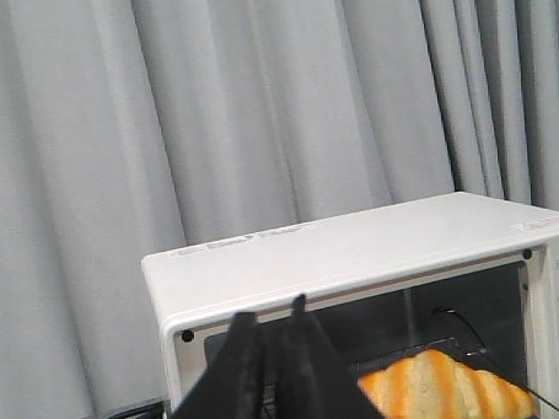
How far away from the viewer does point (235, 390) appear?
83 millimetres

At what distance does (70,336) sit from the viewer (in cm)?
70.5

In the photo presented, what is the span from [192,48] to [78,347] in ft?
1.23

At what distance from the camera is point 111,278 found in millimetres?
718

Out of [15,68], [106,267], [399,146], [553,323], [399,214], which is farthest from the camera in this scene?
[399,146]

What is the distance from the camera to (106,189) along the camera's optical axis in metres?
0.70

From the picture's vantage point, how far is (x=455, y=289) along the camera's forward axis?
0.58m

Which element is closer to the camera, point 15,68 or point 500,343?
point 500,343

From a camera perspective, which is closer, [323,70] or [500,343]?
[500,343]

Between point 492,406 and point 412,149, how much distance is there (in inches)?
17.90

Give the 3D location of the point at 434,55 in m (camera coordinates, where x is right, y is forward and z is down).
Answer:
(0.210, 0.820, -0.209)

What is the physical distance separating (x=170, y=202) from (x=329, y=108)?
8.94 inches

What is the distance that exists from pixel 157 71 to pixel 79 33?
0.10m

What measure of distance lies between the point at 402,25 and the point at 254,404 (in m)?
0.78

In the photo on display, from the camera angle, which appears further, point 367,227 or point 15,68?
point 15,68

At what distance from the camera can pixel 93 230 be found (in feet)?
2.31

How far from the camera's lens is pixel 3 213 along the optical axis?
0.65m

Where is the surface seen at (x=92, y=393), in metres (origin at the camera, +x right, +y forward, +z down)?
(-0.222, 0.733, 0.219)

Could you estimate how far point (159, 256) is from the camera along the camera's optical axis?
1.838ft

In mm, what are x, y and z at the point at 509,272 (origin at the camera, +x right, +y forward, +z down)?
(193, 516, 52)

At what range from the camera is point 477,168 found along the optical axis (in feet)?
2.78

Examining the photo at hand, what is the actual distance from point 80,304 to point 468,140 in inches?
21.62

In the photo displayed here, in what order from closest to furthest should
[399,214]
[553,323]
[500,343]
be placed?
[553,323] → [500,343] → [399,214]
